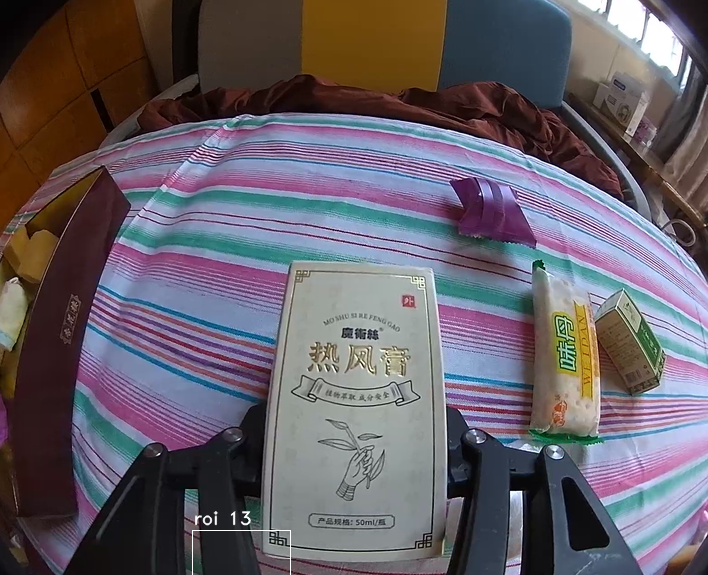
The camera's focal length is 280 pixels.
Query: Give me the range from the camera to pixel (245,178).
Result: 0.200 m.
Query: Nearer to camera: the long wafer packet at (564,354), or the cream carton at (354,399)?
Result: The cream carton.
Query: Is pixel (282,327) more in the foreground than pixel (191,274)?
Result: Yep.
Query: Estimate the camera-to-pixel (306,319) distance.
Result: 0.088 m.
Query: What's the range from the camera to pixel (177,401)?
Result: 0.110 m.
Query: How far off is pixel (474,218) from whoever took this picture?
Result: 0.155 m.
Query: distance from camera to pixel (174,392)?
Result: 0.112 m.
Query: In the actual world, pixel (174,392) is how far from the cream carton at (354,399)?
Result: 0.101 m.
